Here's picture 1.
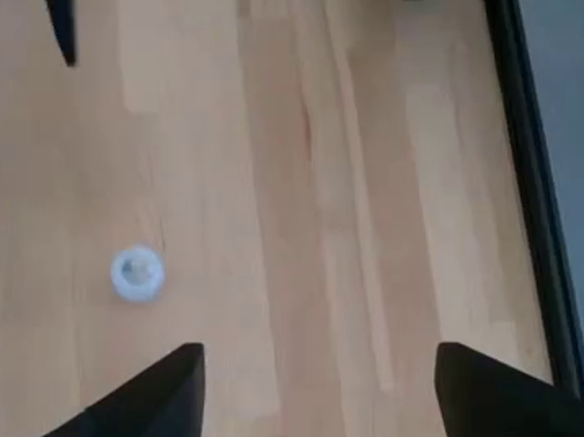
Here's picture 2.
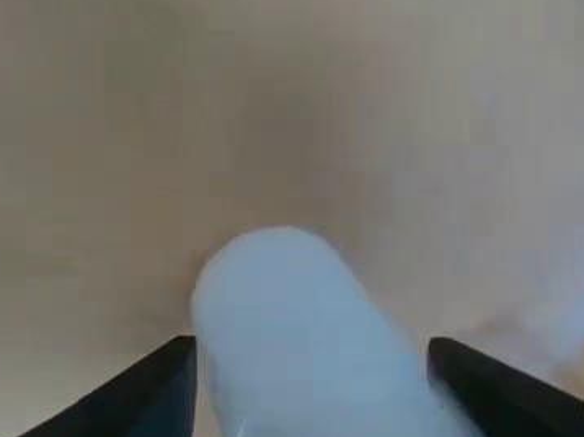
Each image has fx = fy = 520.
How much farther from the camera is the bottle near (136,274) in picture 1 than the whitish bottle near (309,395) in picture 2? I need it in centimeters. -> 29 centimetres
